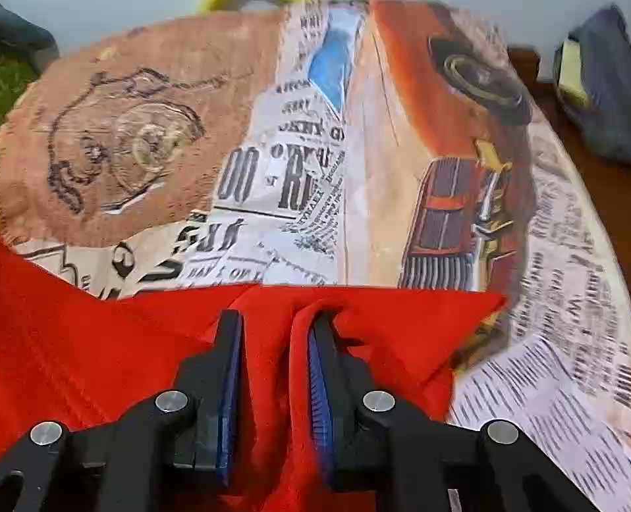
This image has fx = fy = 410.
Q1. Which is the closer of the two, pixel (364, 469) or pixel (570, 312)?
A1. Measured from the camera, the closer of pixel (364, 469) and pixel (570, 312) is pixel (364, 469).

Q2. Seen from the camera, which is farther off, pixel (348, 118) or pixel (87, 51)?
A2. Between pixel (87, 51) and pixel (348, 118), the one that lies farther from the camera is pixel (87, 51).

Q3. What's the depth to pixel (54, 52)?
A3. The z-distance from the camera to pixel (54, 52) is 123.7 cm.

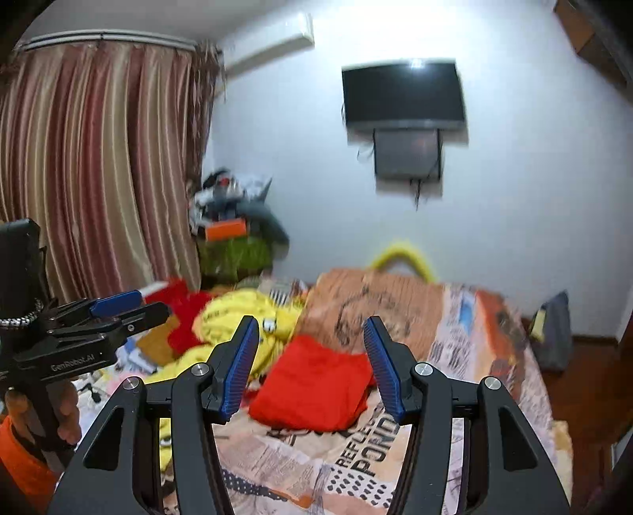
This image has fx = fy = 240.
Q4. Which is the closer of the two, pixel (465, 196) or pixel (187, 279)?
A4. Measured from the camera, the closer of pixel (465, 196) and pixel (187, 279) is pixel (465, 196).

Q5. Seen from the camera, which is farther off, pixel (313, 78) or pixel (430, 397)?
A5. Between pixel (430, 397) and pixel (313, 78), the one that lies farther from the camera is pixel (313, 78).

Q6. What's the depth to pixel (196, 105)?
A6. The z-distance from the camera to pixel (196, 105) is 156.4 cm.

